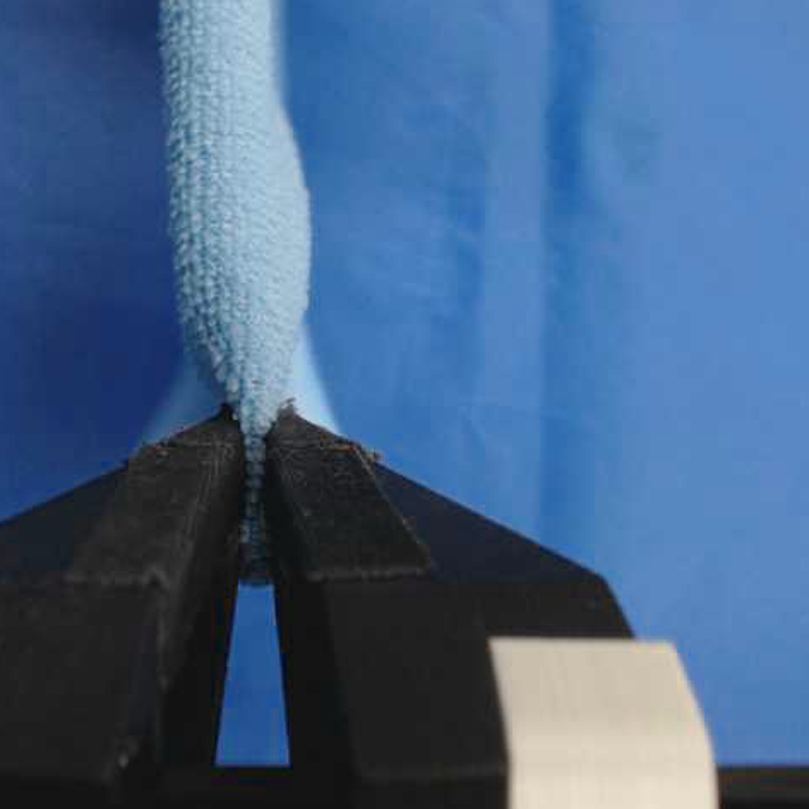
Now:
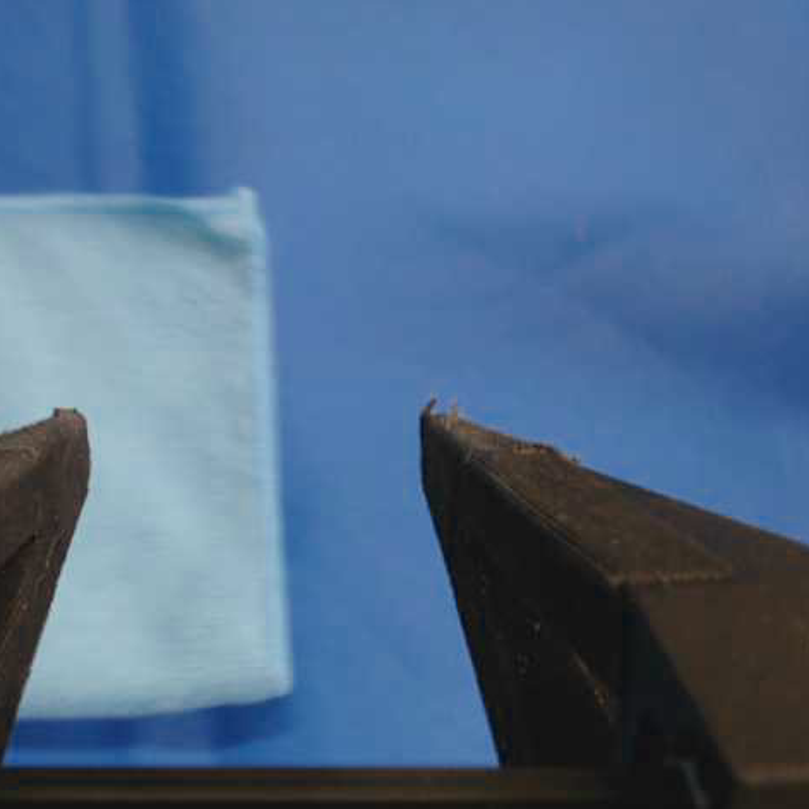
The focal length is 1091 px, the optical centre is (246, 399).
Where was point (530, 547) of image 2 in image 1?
on the gripper
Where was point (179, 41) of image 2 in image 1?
out of view
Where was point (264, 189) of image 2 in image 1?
out of view
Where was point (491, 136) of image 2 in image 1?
out of view
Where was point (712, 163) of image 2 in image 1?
out of view
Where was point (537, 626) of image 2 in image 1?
on the gripper
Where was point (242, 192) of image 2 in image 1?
out of view
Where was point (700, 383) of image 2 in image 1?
out of view
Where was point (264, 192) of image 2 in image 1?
out of view
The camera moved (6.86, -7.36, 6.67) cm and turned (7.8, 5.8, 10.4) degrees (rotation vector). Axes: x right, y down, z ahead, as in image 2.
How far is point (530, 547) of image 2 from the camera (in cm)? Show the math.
In image 1: it moves with the camera, so can't triangulate
Depth by eye ≈ 11.6 cm
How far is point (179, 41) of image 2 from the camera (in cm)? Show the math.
In image 1: out of view, so can't triangulate
Depth by eye ≈ 32.4 cm
